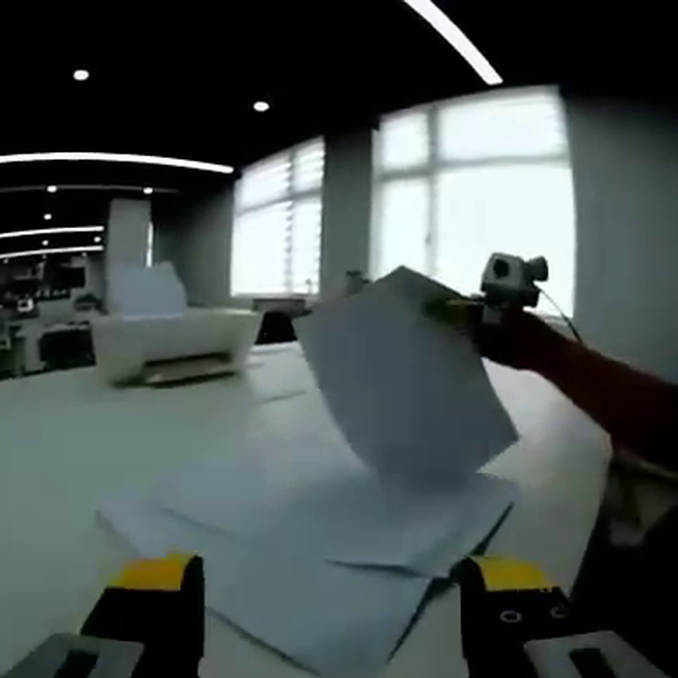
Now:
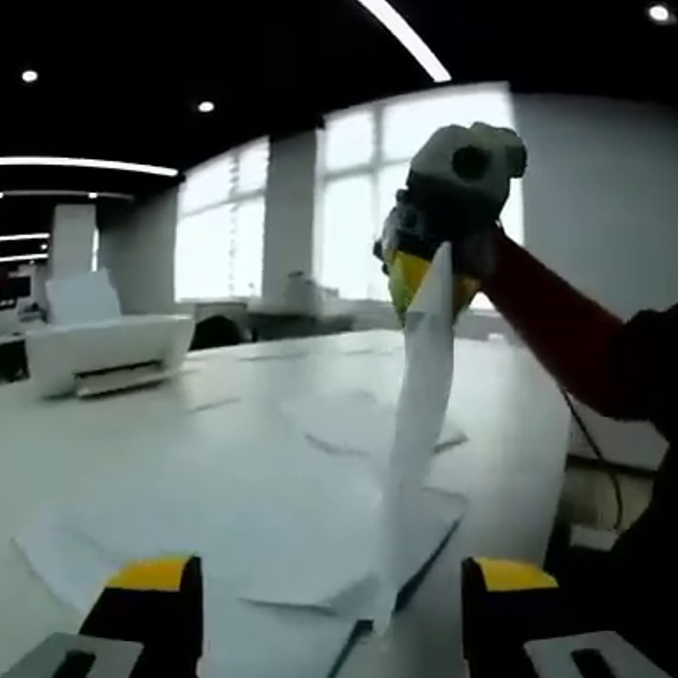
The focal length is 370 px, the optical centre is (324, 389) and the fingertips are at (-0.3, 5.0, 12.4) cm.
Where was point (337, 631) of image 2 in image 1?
[414, 589]
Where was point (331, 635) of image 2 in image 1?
[410, 592]
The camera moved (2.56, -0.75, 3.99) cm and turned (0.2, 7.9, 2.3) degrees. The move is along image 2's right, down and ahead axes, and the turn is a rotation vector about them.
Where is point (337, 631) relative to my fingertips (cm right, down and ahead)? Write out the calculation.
Match in image 1: (414, 589)
Lens distortion: too large to triangulate
Estimated depth ~ 18.9 cm
Right of the camera ~ 0.8 cm
Down from the camera ~ 14.7 cm
Offset = (right, down, depth) - fingertips = (0.8, 14.7, 18.9) - (-0.3, 5.0, 12.4) = (1.1, 9.7, 6.5) cm
Would the fingertips close on that exact spot? no
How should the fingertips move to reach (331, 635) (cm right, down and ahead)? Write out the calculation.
Match in image 1: (410, 592)
Lens distortion: too large to triangulate
Estimated depth ~ 18.6 cm
Right of the camera ~ 0.4 cm
Down from the camera ~ 14.7 cm
Offset = (right, down, depth) - fingertips = (0.4, 14.7, 18.6) - (-0.3, 5.0, 12.4) = (0.7, 9.7, 6.2) cm
Would the fingertips close on that exact spot? no
